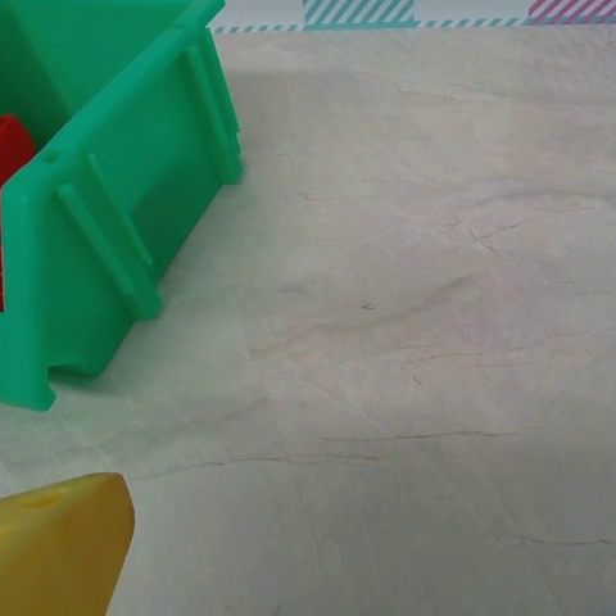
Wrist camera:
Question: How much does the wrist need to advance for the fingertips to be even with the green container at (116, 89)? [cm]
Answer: ~12.0 centimetres

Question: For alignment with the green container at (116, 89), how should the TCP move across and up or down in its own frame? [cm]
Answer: 9.1 centimetres left; 6.5 centimetres up

